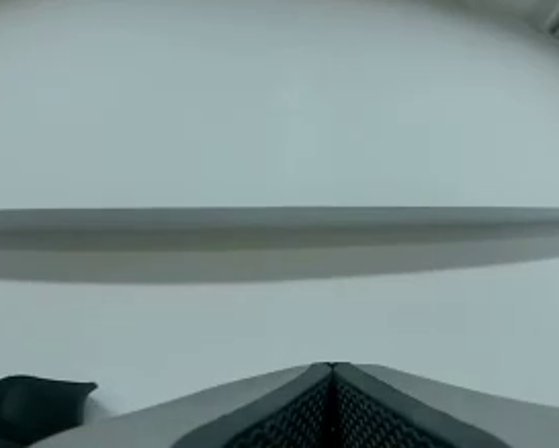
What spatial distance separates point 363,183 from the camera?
2.796 ft

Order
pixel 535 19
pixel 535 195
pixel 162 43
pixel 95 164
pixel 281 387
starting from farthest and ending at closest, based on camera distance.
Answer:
pixel 535 19 > pixel 162 43 > pixel 535 195 > pixel 95 164 > pixel 281 387

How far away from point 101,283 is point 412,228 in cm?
98.5

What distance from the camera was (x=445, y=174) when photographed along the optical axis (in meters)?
0.894

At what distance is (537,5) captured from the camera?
1505 mm

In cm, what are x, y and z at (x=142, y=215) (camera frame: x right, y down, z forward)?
(-36.9, -2.0, 81.7)

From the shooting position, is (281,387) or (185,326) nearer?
(281,387)

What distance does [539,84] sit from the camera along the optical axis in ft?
4.095

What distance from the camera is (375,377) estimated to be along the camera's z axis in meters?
0.096

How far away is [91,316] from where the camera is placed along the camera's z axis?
80.8 centimetres

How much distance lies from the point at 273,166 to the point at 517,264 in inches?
38.14

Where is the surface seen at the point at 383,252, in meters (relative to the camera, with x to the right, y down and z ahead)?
(0.330, 0.094, 0.945)

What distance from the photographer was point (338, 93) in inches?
39.76

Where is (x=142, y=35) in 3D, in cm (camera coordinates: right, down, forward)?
(-56.1, -72.7, 107.6)

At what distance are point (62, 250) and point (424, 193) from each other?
1.112 metres

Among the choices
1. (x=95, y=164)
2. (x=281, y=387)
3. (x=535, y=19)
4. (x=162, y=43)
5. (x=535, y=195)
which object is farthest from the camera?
(x=535, y=19)

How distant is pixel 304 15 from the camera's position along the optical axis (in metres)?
1.221

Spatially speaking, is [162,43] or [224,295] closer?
[224,295]

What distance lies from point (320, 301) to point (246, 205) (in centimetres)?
34.4

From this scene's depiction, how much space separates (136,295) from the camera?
843 mm

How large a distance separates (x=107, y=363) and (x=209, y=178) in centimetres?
56.5

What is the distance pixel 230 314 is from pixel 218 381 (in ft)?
0.591

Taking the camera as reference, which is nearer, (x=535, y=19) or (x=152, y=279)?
(x=152, y=279)
